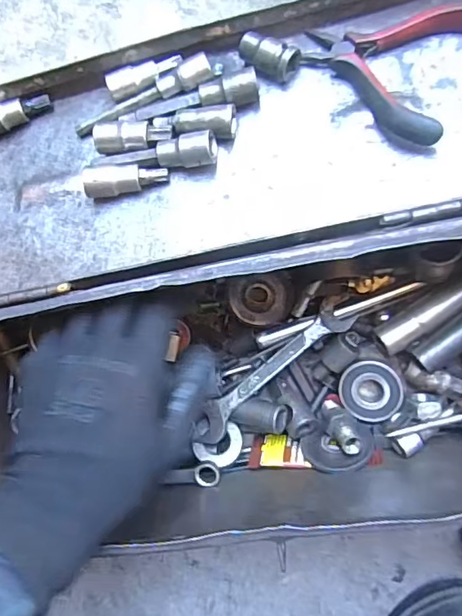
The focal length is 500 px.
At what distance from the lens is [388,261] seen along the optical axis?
0.39 metres

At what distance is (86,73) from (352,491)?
0.34 m

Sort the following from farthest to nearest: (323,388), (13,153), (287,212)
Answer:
1. (323,388)
2. (13,153)
3. (287,212)

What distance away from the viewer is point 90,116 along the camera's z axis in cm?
35.0

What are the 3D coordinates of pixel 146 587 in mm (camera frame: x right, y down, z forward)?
(-75, 245, 461)

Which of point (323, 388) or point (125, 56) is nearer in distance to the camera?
point (125, 56)

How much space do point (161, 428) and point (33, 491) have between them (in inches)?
2.90

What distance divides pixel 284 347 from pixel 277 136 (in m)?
0.15

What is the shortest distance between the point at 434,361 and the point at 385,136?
16.1 cm

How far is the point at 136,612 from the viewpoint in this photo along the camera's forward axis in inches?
18.34

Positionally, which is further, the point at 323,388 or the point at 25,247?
the point at 323,388

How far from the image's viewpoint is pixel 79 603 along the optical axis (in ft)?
1.53

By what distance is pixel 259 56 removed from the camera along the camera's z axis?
0.32 meters

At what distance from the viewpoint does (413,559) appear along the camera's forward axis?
439 millimetres

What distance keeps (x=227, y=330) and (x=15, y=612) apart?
0.24m

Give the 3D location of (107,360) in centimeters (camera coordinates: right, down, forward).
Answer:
(-6.9, 2.9, 28.2)

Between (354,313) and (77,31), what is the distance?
13.42 inches

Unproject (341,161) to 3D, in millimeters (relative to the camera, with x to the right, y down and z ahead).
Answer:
(68, -92, 313)

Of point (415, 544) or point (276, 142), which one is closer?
point (276, 142)

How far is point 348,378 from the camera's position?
0.39m

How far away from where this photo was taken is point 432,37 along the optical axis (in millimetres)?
319

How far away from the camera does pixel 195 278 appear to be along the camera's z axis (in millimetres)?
280

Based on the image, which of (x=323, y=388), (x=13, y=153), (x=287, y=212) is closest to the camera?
(x=287, y=212)
